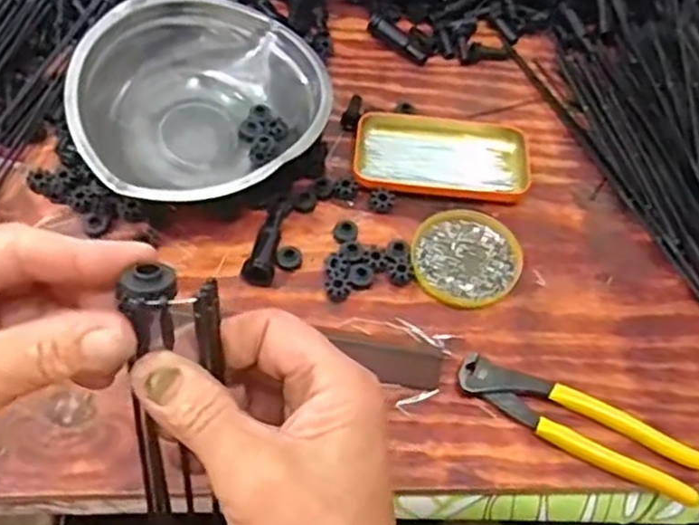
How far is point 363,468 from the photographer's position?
0.242 meters

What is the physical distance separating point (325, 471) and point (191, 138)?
1.424 feet

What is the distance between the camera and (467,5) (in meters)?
0.731

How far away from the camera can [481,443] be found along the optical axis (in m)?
0.475

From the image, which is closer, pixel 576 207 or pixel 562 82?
pixel 576 207

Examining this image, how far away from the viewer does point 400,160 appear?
60.6cm

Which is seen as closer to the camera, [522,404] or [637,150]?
[522,404]

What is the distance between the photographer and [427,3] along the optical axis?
72.9 centimetres

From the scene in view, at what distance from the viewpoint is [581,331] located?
53.0 cm

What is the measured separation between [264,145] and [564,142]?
0.879 feet

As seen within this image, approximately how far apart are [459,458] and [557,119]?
34.3cm

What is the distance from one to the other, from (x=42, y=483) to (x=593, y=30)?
0.634 metres

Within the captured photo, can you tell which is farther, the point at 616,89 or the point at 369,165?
the point at 616,89

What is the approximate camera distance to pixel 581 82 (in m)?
0.675

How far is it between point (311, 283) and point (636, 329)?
24.6 centimetres

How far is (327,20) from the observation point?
28.67 inches

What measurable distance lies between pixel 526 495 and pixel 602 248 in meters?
0.212

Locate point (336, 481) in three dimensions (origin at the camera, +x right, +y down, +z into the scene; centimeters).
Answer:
(-0.4, 7.2, 23.4)

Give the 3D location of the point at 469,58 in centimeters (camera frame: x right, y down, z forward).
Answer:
(11.8, -20.0, 69.8)

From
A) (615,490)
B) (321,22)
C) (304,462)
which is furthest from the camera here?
(321,22)

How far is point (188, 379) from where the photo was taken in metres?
0.249

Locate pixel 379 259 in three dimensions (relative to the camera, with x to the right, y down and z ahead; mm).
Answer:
(23, -2, 547)

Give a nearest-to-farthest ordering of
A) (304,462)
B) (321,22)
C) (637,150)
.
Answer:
(304,462), (637,150), (321,22)
